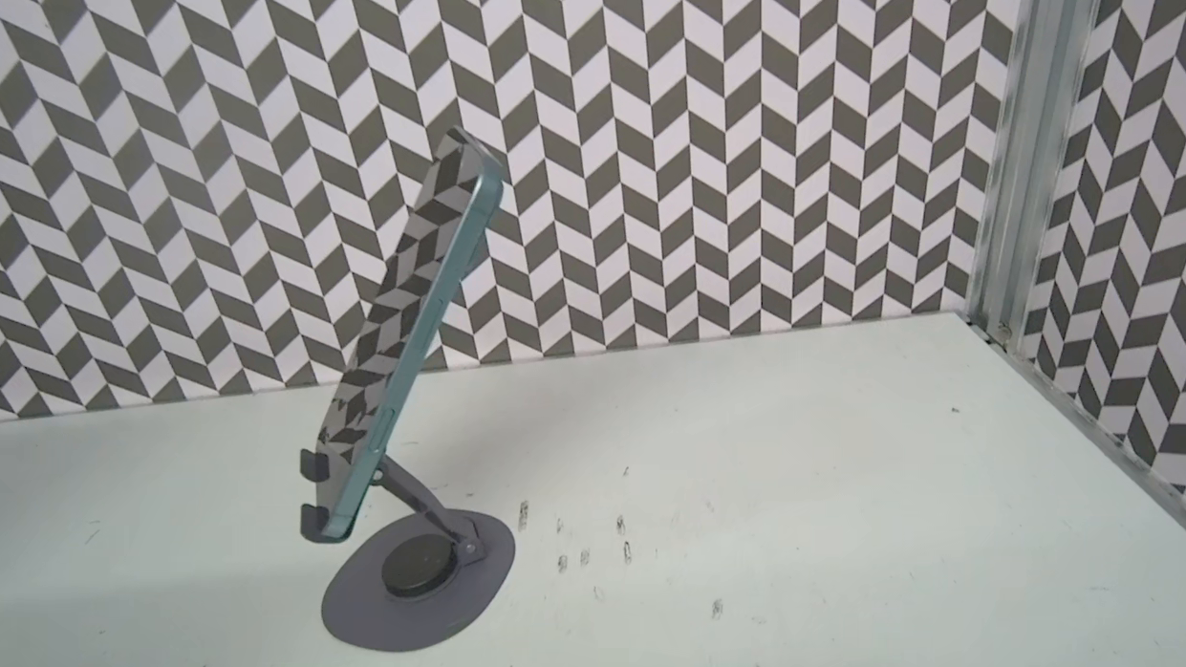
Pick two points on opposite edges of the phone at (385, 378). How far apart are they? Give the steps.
Actual size ≈ 15.0 cm
Opposite edges: (316, 540), (484, 146)
Apparent size = √((484 − 316)² + (540 − 146)²) = 428 px
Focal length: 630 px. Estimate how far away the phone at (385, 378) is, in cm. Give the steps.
Depth = focal length × actual size / apparent size = 630 × 15.0 / 428 = 22.1 cm
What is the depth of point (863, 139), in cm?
44.5
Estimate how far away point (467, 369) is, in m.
0.457
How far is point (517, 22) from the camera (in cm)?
39.1
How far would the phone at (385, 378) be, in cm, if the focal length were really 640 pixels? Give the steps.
Depth = focal length × actual size / apparent size = 640 × 15.0 / 428 = 22.4 cm
